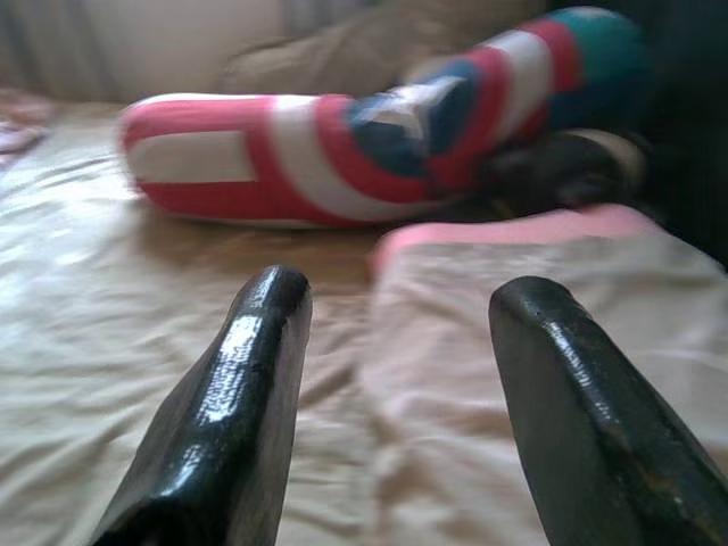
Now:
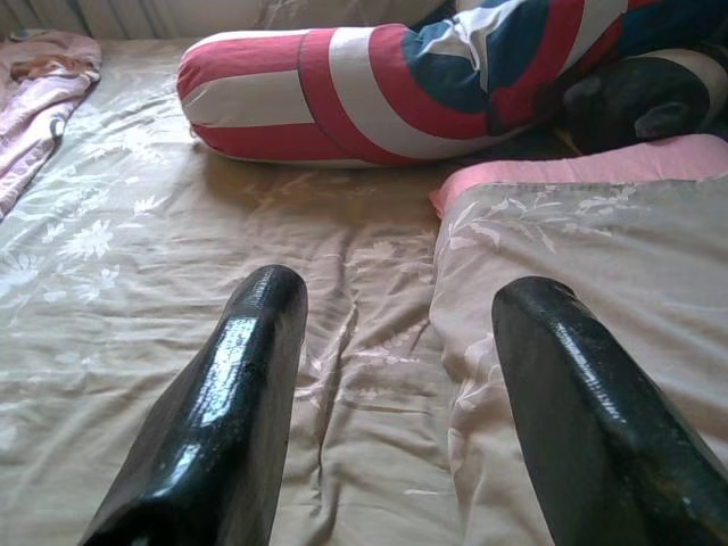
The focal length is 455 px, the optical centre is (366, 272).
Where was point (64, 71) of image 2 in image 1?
[9, 124]
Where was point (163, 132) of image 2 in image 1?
[102, 188]
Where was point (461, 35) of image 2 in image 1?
[403, 108]
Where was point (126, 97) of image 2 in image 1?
[71, 153]
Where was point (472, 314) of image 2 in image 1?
[399, 371]
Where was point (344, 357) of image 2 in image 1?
hidden
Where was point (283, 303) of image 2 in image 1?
on the gripper
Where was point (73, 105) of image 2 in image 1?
[13, 157]
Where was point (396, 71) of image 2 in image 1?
[338, 135]
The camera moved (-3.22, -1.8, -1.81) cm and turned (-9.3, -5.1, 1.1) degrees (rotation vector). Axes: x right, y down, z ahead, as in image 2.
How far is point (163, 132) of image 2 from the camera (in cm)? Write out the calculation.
Same point in image 1: (102, 188)
Lens distortion: small
Without the rotation = (102, 188) rotated by (9.3, 5.1, -1.1) degrees = (142, 119)
Shift in x = 142 - 163 = -21 px
Pixels from centre = 142 - 366 = -224 px
Depth = (focal length * move right - pixels from centre * move ahead) / shift = (455 * (-3.22) - (-224) * (-1.81)) / (-21) = (-1465.1 - 405.44) / (-21) = -1870.54 / (-21) = 89.1 cm
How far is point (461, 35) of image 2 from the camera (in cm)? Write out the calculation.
Same point in image 1: (403, 108)
Lens distortion: small
Without the rotation = (403, 108) rotated by (9.3, 5.1, -1.1) degrees = (445, 15)
Shift in y = 15 - 35 = -20 px
Pixels from centre = 15 - 272 = -257 px
Depth = (focal length * move down - pixels from centre * move ahead) / shift = (455 * (-1.8) - (-257) * (-1.81)) / (-20) = (-819 - 465.17) / (-20) = -1284.17 / (-20) = 64.2 cm
